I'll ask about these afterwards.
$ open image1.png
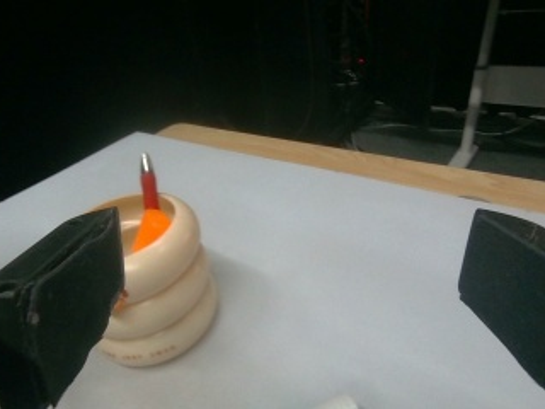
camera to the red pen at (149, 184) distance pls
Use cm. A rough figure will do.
Depth: 27 cm.
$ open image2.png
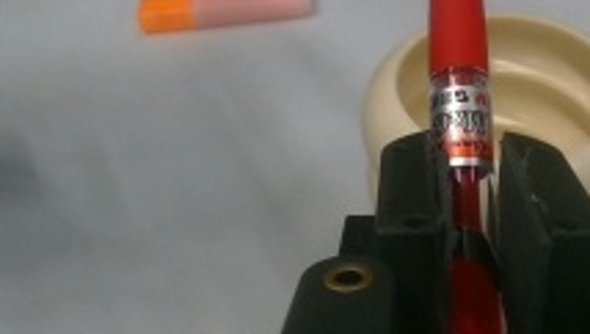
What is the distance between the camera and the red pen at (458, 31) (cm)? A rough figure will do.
Depth: 9 cm.
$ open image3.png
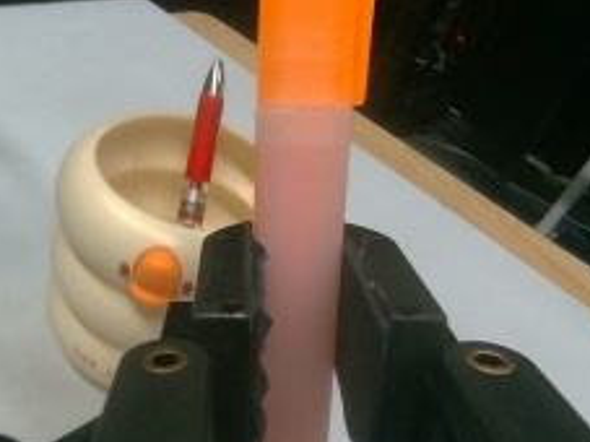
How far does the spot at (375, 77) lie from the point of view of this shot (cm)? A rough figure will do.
Maybe 160 cm.
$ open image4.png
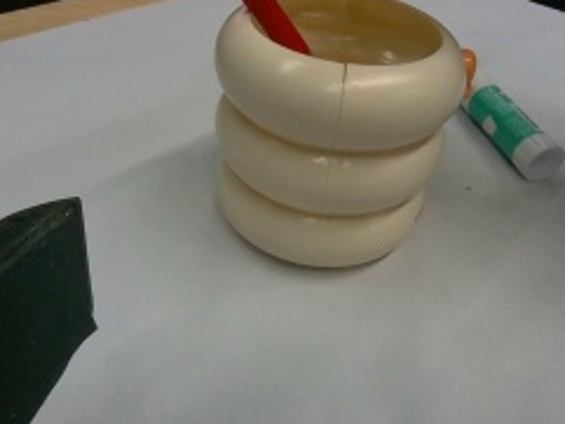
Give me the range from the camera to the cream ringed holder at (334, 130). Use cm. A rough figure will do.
Looks like 18 cm.
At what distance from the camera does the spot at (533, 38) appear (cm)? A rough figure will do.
Its depth is about 47 cm.
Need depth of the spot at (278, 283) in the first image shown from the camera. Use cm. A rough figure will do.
The depth is 32 cm.
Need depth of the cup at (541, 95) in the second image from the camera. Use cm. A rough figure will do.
About 24 cm from the camera.
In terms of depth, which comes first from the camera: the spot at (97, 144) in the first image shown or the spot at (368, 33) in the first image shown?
That's the spot at (97, 144) in the first image shown.
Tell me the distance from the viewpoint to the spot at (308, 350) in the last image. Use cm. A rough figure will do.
Its depth is about 21 cm.
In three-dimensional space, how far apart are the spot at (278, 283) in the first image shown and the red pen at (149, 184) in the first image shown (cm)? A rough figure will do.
They're about 14 cm apart.
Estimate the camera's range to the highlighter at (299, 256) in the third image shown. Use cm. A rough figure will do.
9 cm, roughly.
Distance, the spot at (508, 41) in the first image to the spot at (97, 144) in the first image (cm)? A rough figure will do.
Best guess: 158 cm.
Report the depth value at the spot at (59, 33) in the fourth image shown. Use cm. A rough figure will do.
Somewhere near 39 cm.
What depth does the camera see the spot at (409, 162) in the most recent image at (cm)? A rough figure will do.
The spot at (409, 162) in the most recent image sits about 20 cm away.
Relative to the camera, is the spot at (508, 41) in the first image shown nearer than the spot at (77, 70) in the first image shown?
No
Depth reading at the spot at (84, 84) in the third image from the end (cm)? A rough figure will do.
That's 40 cm.
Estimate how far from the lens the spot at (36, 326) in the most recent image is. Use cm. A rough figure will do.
The camera is 7 cm from the spot at (36, 326) in the most recent image.
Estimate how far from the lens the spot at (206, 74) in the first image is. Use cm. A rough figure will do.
Depth: 161 cm.
